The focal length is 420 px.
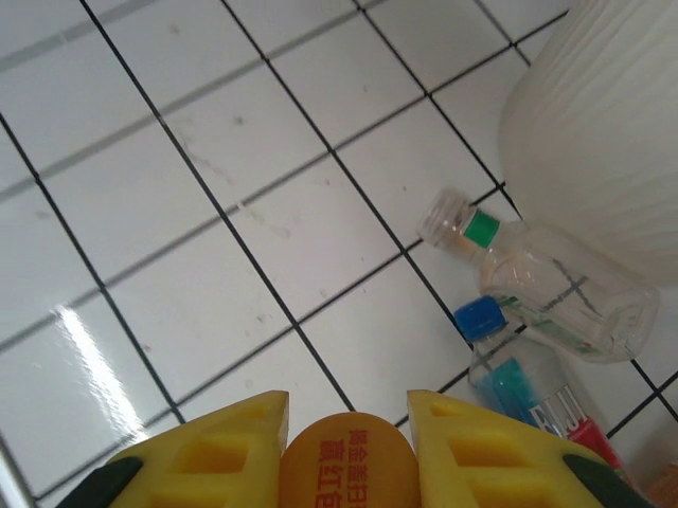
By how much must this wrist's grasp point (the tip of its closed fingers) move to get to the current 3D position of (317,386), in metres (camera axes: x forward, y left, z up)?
(0.204, 0.017, -0.057)

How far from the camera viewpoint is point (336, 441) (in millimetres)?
77

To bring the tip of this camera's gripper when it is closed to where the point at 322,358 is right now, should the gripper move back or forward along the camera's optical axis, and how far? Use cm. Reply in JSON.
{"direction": "forward", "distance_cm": 20.9}

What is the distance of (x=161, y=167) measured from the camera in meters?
0.322

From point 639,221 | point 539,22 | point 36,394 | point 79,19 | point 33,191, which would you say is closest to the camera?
point 639,221

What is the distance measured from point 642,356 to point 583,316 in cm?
6.5

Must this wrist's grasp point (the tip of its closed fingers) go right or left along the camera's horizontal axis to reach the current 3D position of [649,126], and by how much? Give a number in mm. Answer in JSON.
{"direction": "right", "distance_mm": 148}

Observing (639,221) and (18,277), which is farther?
(18,277)

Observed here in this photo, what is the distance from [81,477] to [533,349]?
1.017ft

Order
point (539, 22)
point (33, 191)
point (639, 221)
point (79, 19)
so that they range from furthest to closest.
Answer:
1. point (539, 22)
2. point (79, 19)
3. point (33, 191)
4. point (639, 221)

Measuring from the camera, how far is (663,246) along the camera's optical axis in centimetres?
24.6

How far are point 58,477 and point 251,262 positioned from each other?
0.188 metres

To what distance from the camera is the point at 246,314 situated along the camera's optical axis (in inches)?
11.96

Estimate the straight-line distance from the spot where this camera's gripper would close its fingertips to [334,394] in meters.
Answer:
0.214

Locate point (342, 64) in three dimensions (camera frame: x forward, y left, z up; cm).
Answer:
(35.6, -0.3, 16.6)

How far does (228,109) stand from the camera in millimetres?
337

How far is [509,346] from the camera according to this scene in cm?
30.9

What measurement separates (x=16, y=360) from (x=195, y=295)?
0.412 ft

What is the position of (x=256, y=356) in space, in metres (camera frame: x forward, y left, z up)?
(0.298, 0.058, -0.070)

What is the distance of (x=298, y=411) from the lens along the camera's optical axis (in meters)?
0.293

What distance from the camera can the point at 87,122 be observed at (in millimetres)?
324

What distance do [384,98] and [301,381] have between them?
23.8 cm

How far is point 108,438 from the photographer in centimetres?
27.8

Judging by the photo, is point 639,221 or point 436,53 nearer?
point 639,221

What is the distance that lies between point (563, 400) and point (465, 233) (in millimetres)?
120

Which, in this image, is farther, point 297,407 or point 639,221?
point 297,407

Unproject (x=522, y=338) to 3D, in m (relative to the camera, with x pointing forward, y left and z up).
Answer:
(0.305, -0.135, -0.059)
